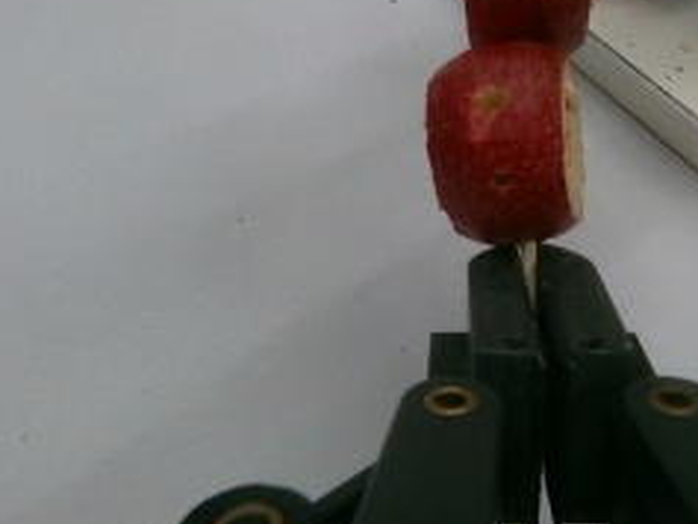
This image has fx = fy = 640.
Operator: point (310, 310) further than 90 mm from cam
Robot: Yes
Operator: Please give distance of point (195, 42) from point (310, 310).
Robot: 96 mm
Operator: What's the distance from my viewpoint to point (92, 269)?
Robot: 153 mm
